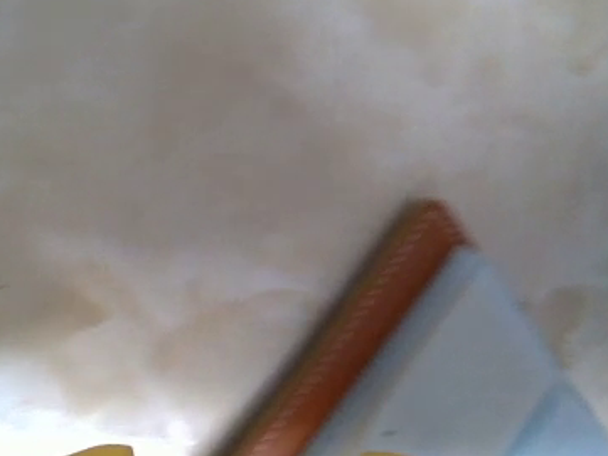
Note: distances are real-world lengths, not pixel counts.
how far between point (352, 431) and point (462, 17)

Around 96 mm, point to point.

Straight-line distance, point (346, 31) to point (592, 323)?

Somewhere around 143 mm.

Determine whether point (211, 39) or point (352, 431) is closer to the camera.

Point (211, 39).

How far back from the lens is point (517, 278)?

It's 191 mm away.

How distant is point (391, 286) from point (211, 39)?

About 69 mm.

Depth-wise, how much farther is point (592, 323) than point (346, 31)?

Roughly 91 mm farther from the camera.

